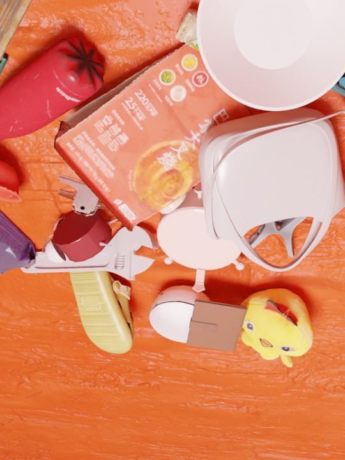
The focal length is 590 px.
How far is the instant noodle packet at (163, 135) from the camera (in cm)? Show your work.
Edge pixels: (88, 186), (213, 79)
True size across the view ≈ 21.2 cm
Size in pixels = √((213 - 88)² + (186 - 79)²) = 165 px
Distance from the camera = focal length × true size / size in pixels = 590 × 21.2 / 165 = 75.8 cm
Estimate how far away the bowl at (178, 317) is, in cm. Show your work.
Edge pixels: (190, 286), (162, 336)
True size across the view ≈ 10.0 cm
Size in pixels = √((190 - 162)² + (336 - 286)²) = 57 px
Distance from the camera = focal length × true size / size in pixels = 590 × 10.0 / 57 = 103.5 cm
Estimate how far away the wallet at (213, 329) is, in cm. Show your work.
Edge pixels: (190, 322), (242, 329)
True size across the view ≈ 8.8 cm
Size in pixels = √((242 - 190)² + (329 - 322)²) = 52 px
Distance from the camera = focal length × true size / size in pixels = 590 × 8.8 / 52 = 99.8 cm
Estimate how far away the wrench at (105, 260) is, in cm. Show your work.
Edge pixels: (36, 252), (154, 260)
True size across the view ≈ 19.5 cm
Size in pixels = √((154 - 36)² + (260 - 252)²) = 118 px
Distance from the camera = focal length × true size / size in pixels = 590 × 19.5 / 118 = 97.5 cm
